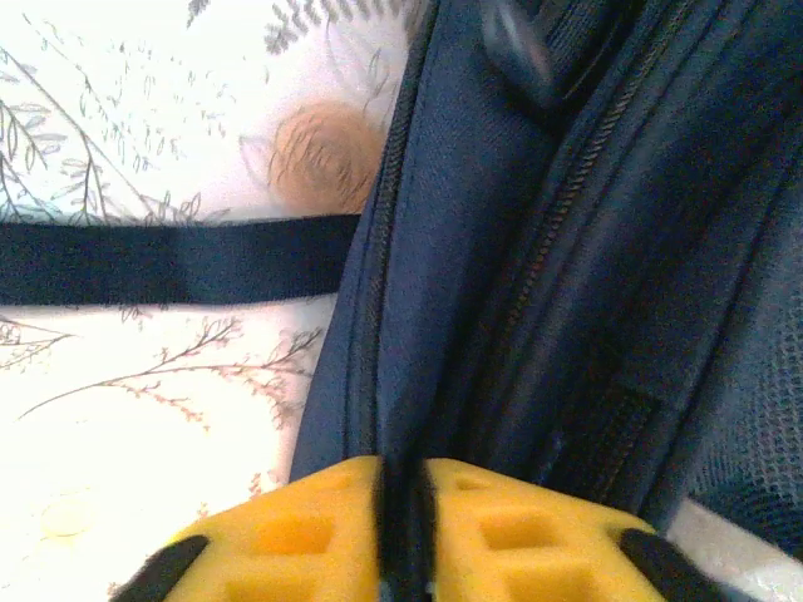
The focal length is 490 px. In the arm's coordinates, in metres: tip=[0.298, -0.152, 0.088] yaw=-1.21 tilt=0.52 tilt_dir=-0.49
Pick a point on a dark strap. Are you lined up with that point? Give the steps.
Dark strap: at (163, 261)
Spot straight below the gripper: (415, 480)
Error right in the image: about -0.045 m
Error up in the image: about 0.042 m
Image right, in the arm's axes = (cos(yaw), sin(yaw)) = (cos(-1.21), sin(-1.21)) = (0.353, -0.936)
Image up, in the arm's axes = (-sin(yaw), cos(yaw)) = (0.936, 0.353)
Move = error right * image right + error up * image up = -0.045 * (0.353, -0.936) + 0.042 * (0.936, 0.353) = (0.023, 0.057) m
Goal = tip + move = (0.298, -0.152) + (0.023, 0.057) = (0.321, -0.095) m
Distance to move = sqrt(0.023^2 + 0.057^2) = 0.061 m
Lined up (within 0.02 m)? 0.061 >= 0.02, so no
